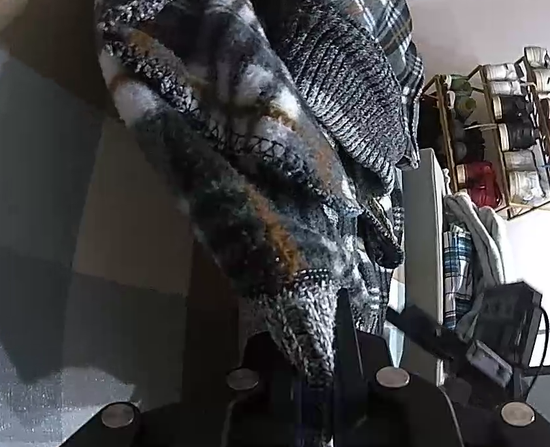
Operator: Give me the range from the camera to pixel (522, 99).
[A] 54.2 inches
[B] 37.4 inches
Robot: A
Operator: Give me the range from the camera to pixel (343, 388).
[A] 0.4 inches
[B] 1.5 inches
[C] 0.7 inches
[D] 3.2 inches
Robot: D
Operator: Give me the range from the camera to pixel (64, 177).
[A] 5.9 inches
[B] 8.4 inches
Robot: A
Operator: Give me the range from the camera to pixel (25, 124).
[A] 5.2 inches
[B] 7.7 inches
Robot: A
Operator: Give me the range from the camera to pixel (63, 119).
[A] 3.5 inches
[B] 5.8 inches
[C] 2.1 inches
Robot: B
